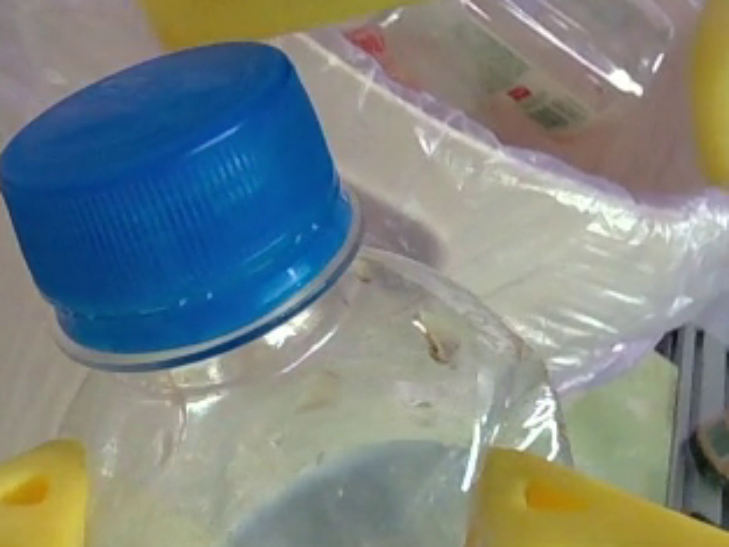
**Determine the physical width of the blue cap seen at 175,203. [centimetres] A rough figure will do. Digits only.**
3

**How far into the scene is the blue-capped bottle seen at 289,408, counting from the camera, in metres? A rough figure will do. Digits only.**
0.08

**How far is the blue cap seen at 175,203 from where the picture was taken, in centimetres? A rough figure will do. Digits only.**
7

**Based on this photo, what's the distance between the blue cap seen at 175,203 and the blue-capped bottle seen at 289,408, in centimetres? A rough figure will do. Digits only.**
2

